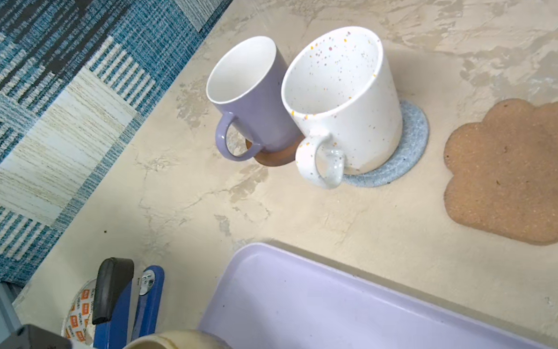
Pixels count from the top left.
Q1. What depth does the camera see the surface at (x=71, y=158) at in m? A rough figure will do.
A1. 0.63 metres

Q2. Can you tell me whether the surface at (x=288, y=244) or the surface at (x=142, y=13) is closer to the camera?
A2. the surface at (x=288, y=244)

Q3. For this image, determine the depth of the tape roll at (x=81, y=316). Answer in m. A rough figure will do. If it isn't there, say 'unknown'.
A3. 0.40 metres

